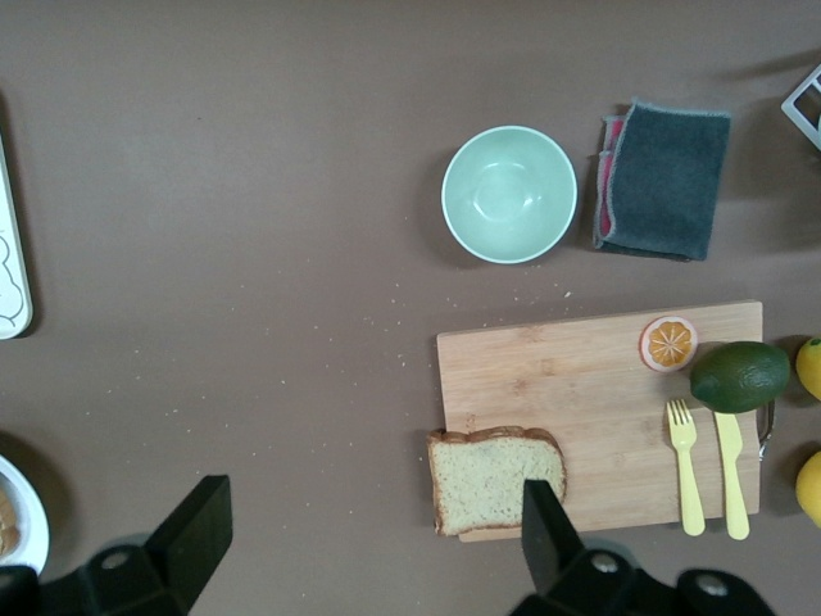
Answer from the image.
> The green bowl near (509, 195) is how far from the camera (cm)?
47.7 cm.
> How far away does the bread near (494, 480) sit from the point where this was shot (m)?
0.518 m.
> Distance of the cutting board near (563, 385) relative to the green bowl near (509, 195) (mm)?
202 mm.
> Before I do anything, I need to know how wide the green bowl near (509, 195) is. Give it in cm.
12.1 cm.
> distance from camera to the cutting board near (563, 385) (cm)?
51.5 cm.
